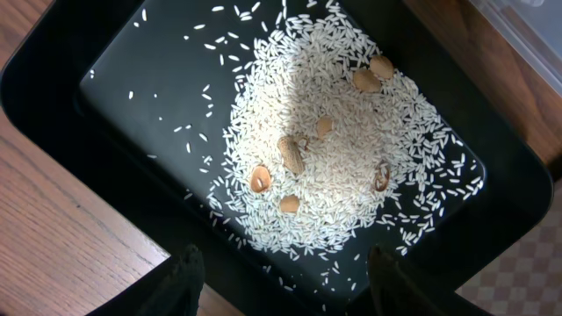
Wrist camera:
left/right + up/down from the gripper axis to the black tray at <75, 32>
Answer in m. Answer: 0.114 m to the left and 0.067 m up
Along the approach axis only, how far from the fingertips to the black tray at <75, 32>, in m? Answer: 0.099 m
